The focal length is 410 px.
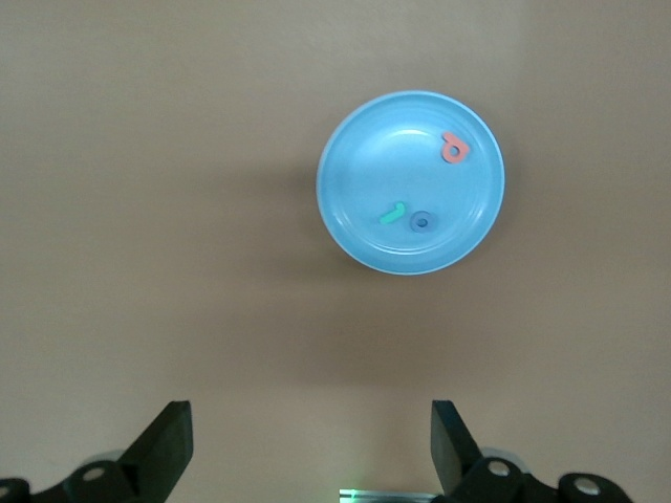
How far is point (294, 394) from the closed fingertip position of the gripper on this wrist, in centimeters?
42.6

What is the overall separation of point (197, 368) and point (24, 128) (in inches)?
14.10

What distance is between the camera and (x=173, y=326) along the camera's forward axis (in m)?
0.541

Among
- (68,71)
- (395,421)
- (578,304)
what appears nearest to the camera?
(68,71)

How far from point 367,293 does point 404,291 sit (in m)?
0.045

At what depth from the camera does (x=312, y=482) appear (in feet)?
2.047

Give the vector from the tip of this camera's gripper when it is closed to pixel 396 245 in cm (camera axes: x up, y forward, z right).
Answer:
(7.4, 30.9, 7.8)

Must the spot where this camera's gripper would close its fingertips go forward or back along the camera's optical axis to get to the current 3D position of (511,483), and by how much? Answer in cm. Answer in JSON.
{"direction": "back", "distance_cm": 6.6}

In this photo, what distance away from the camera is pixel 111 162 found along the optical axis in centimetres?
46.8

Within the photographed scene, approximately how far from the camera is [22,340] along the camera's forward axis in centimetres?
56.6

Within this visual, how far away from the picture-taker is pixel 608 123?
419 mm

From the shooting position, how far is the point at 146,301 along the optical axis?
530 mm

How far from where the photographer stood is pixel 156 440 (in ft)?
0.398

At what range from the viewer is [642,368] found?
0.518m

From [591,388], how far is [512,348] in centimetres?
12.6

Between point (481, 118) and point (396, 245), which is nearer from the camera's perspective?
point (481, 118)

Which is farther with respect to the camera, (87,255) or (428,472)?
(428,472)

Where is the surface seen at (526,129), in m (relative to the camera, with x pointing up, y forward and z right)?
(0.134, 0.427, 0.199)

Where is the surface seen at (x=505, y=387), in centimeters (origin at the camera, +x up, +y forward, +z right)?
(-17.5, 54.0, 22.3)

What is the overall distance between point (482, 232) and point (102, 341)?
51.8 centimetres

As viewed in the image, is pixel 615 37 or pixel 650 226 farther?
pixel 650 226

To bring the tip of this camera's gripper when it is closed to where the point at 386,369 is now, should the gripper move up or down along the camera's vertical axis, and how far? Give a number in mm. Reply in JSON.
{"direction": "down", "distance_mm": 89}

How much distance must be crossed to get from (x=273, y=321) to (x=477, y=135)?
32.8 cm

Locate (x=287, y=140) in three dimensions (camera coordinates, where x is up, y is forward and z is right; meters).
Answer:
(0.127, 0.447, -0.056)

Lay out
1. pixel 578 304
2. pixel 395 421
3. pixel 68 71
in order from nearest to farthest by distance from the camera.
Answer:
1. pixel 68 71
2. pixel 578 304
3. pixel 395 421

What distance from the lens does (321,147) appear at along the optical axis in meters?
0.447

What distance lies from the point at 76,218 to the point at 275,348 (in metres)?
0.296
